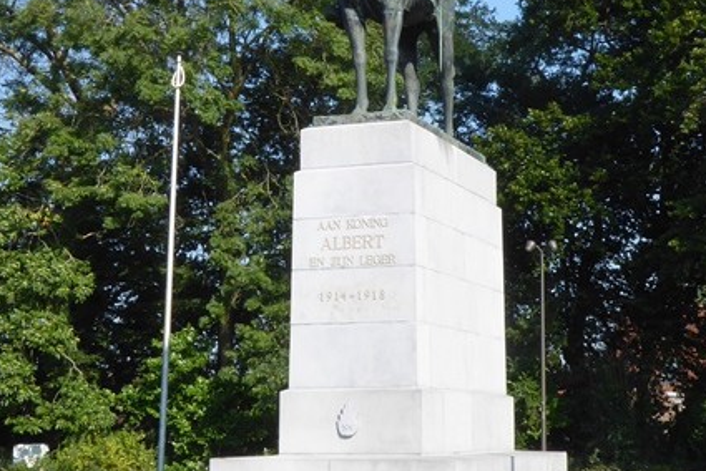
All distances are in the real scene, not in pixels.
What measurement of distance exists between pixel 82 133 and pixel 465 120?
38.2ft

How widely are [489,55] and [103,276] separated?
44.6 feet

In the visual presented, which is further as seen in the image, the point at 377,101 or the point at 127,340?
the point at 127,340

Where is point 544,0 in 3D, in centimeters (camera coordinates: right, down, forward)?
(536, -659, 3714)

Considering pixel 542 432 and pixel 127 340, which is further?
pixel 127 340

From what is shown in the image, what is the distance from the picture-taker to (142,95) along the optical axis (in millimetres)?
36041

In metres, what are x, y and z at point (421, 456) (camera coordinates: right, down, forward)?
(0.76, 2.47, 14.94)

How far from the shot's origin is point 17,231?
3694 centimetres

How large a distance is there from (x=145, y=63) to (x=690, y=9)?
1455 centimetres

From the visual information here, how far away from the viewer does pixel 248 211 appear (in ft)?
122

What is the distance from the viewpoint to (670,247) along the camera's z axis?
33271 mm

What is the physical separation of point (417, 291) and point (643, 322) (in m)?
23.8

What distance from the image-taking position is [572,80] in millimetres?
38998

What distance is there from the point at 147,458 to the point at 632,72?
52.9ft

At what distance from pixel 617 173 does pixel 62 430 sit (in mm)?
16654

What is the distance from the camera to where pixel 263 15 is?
37279 millimetres

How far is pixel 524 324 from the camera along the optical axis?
1470 inches

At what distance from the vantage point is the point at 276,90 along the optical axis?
130 feet

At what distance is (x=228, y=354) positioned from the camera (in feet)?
120

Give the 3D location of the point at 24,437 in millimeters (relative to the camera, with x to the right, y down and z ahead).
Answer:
(-10197, 6256, 41879)
